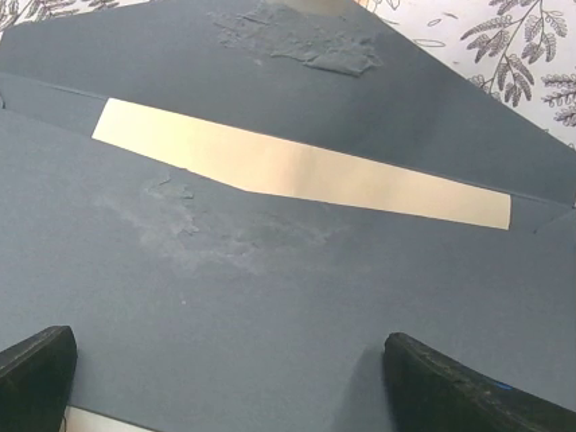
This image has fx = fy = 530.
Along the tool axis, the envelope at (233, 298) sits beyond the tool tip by 0.7 in.
